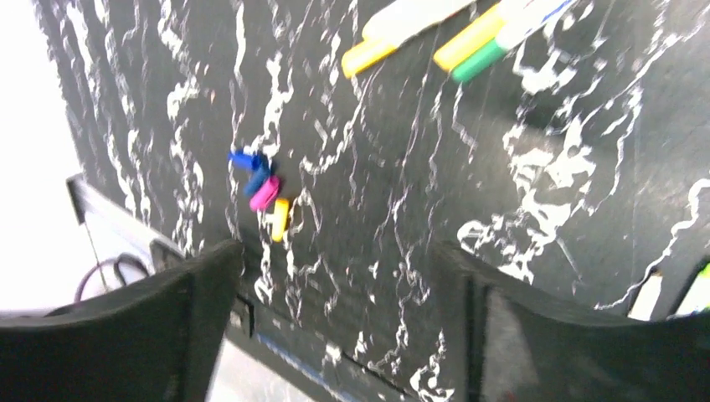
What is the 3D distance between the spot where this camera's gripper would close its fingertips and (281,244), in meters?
0.237

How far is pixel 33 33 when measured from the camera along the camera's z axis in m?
0.462

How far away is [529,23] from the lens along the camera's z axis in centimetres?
18.6

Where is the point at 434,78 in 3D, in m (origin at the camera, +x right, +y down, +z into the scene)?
(0.049, -0.079, 0.227)

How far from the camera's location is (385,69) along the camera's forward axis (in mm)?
241

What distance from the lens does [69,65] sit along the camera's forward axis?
0.451 metres

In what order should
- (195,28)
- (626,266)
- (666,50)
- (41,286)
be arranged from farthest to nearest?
(41,286), (195,28), (626,266), (666,50)

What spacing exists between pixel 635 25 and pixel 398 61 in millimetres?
122

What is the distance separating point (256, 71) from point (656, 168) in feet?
0.913

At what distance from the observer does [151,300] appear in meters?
0.082

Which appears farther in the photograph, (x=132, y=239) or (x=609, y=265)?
(x=132, y=239)

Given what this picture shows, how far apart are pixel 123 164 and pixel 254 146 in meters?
0.264

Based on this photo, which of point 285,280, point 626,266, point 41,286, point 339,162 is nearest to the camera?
point 626,266

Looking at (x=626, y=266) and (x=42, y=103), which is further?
(x=42, y=103)

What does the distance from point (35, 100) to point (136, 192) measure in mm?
190

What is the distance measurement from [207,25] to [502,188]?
27.2 centimetres

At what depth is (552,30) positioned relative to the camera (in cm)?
18.6

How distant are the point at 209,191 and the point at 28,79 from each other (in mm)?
325

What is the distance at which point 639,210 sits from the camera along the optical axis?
0.198 m

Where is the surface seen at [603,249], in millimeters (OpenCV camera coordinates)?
(149, 27, 216)

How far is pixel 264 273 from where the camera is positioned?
41.3cm

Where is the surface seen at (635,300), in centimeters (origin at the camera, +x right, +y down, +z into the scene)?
(17.0, 5.8, 21.7)

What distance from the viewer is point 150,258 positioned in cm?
56.6

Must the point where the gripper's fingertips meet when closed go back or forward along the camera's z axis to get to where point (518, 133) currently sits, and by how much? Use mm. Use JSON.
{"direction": "forward", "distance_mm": 65}

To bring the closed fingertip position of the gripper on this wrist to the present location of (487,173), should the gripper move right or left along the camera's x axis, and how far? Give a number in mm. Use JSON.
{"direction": "right", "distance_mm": 93}

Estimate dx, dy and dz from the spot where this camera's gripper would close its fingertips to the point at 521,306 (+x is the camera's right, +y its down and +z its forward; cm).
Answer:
(4.3, 0.4, -7.4)

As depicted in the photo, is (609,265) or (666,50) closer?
(666,50)
